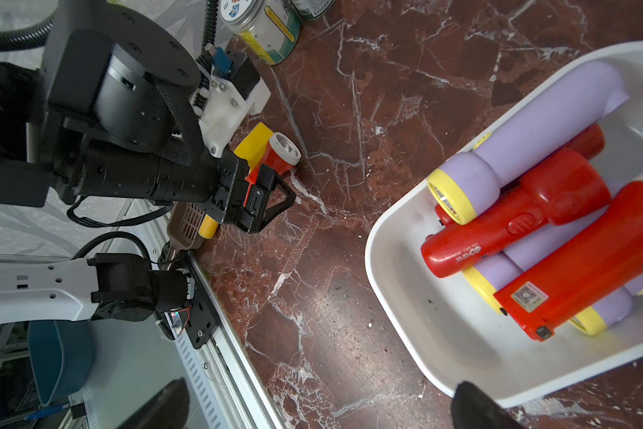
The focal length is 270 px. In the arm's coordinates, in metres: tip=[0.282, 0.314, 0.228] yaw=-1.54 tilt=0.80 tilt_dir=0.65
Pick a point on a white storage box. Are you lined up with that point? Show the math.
White storage box: at (401, 327)
Spot straight below the gripper: (420, 325)
Gap right in the picture ≈ -0.010 m
Gap up in the picture ≈ 0.001 m
Picture right, in the arm's axes = (cos(yaw), sin(yaw)) = (cos(-1.54), sin(-1.54)) = (0.031, -1.000)
Picture up, in the arm's axes = (-sin(yaw), cos(yaw)) = (1.000, 0.031)
Move = gap right · picture right + gap up · picture up = -0.010 · (0.031, -1.000) + 0.001 · (1.000, 0.031) = (0.001, 0.010) m
Goal = tip + move = (0.282, 0.314) + (0.001, 0.010) = (0.283, 0.324) m
Length of the move = √(0.001² + 0.010²) = 0.010 m
Lined up (within 0.02 m)? 0.010 < 0.02, so yes
